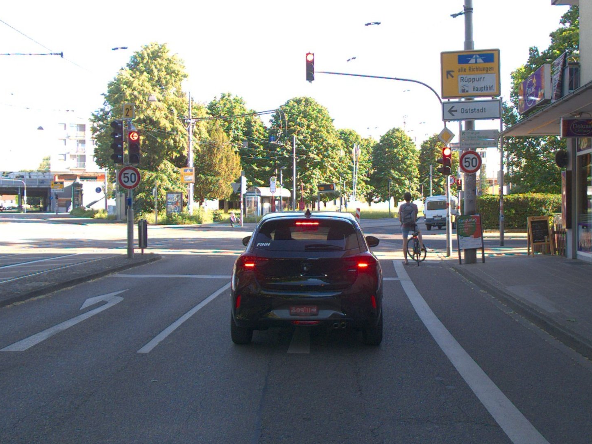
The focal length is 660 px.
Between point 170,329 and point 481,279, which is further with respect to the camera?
point 481,279

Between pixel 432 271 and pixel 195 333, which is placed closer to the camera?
pixel 195 333

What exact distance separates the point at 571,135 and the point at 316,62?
9202 millimetres

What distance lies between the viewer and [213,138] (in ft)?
211

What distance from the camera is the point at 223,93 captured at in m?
77.1

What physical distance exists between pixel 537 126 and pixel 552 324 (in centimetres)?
948

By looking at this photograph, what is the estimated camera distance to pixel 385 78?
20532 millimetres

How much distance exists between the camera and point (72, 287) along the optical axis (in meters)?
12.4

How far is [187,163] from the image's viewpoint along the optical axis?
6519 cm

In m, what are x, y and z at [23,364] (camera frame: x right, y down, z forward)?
(-2.59, 1.29, 6.49)

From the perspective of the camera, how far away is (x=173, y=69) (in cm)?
5993

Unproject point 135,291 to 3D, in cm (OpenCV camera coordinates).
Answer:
(-285, 117, 1197)

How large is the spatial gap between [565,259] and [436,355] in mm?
10601

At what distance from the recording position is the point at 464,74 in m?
17.3

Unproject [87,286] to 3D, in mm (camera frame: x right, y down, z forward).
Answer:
(-3911, 1144, 12693)

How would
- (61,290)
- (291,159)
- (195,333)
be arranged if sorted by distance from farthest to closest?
(291,159), (61,290), (195,333)

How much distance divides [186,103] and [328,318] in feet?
186

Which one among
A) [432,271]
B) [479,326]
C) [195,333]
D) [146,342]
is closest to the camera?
[146,342]

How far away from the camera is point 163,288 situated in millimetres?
12322

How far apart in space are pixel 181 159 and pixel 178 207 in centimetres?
1034

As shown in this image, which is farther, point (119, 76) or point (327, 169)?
point (327, 169)

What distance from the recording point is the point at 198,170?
6864 cm

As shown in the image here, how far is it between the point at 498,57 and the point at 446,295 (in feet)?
27.2
